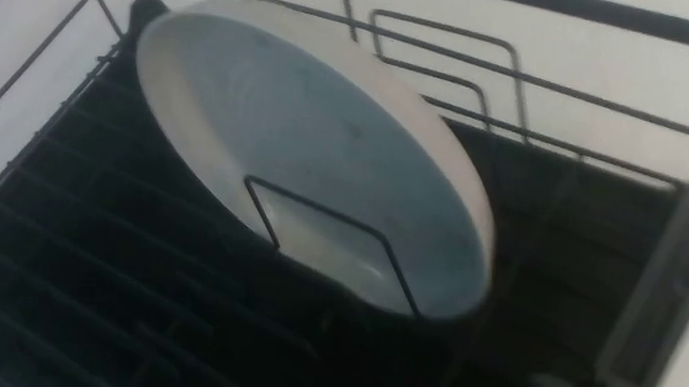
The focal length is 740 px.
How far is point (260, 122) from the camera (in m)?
0.36
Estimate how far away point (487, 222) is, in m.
0.30
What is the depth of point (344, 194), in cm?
36.5
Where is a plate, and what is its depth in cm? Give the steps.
Position in the image: (254, 86)
Edges: (159, 19), (487, 284)
Span in pixels = √((487 - 159)² + (284 - 19)²) = 422 px
Actual span ≈ 18.0 cm
Distance = focal length · actual span / span in pixels = 740 · 18.0 / 422 = 31.6 cm
